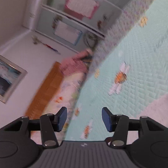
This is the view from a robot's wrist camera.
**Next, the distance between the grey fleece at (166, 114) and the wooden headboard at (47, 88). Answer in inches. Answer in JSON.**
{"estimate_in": 69}

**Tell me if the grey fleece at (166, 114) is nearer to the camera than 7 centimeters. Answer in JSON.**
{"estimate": false}

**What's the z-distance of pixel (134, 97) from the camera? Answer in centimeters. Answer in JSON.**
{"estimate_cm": 36}

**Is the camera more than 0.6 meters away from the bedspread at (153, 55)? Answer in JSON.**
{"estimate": false}

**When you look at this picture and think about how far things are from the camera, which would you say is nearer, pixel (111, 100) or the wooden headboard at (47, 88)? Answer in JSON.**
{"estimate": "pixel (111, 100)"}

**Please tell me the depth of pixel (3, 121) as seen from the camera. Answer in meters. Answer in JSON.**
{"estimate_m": 1.37}

